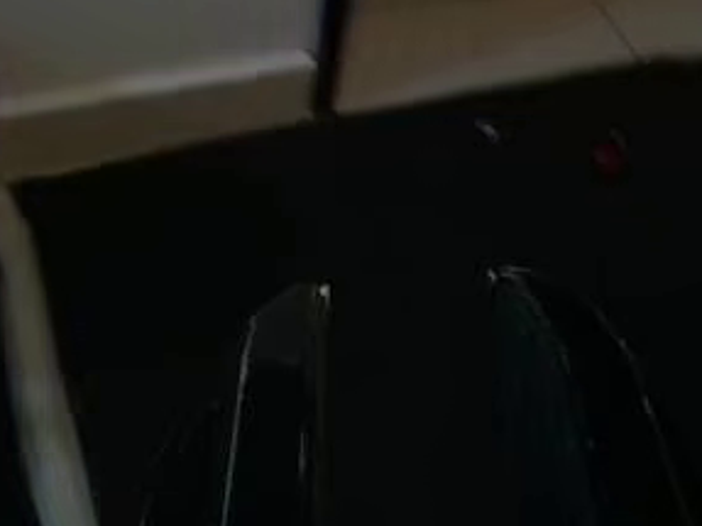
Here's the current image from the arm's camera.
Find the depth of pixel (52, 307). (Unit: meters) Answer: The distance between the lens and pixel (52, 307) is 0.913 meters.
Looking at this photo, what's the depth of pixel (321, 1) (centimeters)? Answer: Pixel (321, 1) has a depth from the camera of 99.3 centimeters.
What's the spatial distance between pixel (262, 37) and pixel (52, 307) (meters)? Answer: The segment joining pixel (262, 37) and pixel (52, 307) has a length of 0.338 meters.
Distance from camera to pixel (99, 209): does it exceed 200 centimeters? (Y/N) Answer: N.
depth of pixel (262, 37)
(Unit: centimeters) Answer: The range from the camera to pixel (262, 37) is 100.5 centimeters.
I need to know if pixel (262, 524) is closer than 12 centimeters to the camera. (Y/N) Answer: Y.
